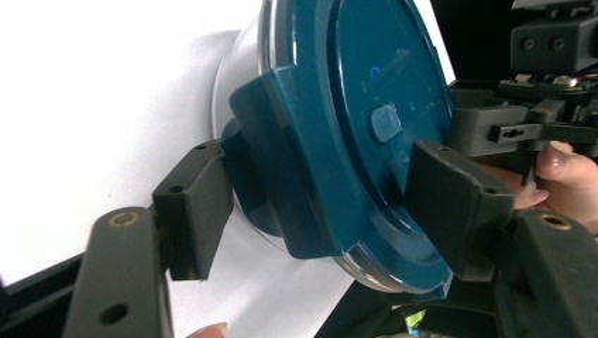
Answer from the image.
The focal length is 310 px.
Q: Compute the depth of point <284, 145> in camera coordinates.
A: Approximately 7.7cm
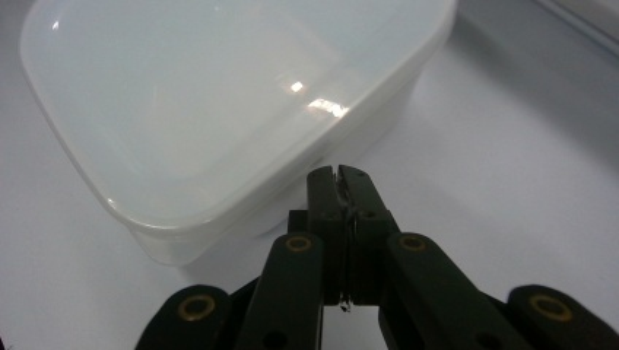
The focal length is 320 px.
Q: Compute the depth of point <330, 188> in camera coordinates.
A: Approximately 9.4cm
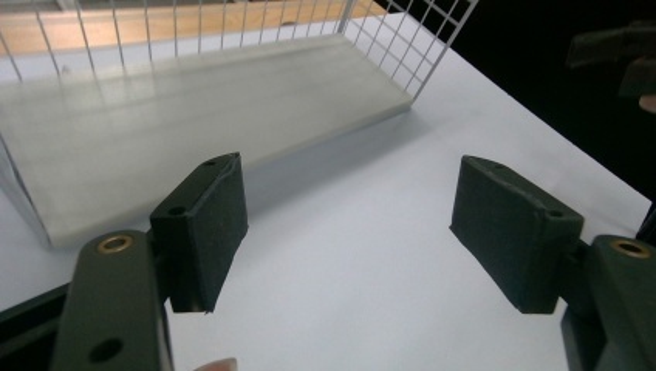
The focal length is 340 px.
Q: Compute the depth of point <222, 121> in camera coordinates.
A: Approximately 30.6cm
